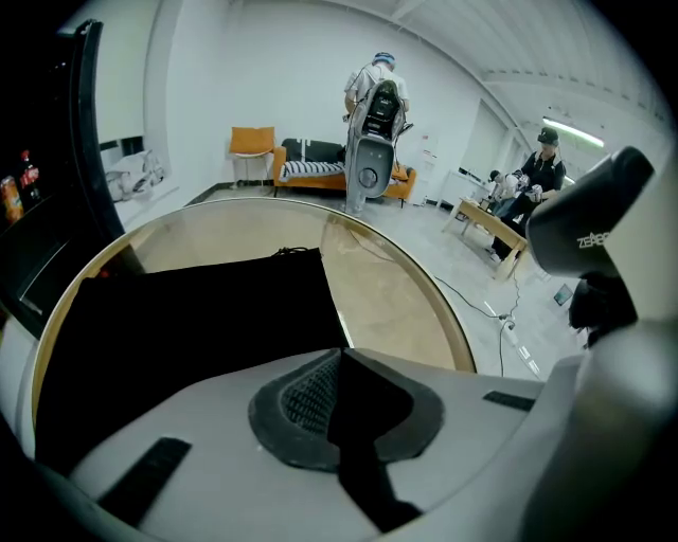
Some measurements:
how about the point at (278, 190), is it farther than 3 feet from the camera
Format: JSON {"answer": true}
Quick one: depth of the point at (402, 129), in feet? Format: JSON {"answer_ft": 3.0}
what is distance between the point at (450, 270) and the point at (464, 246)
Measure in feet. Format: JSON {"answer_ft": 2.5}
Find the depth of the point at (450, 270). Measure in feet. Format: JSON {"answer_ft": 3.8}
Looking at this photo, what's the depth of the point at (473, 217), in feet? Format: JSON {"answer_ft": 4.4}
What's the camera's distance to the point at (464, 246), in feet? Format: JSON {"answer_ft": 5.2}
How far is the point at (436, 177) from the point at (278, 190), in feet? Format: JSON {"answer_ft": 9.3}
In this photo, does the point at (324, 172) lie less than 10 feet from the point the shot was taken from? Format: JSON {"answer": true}
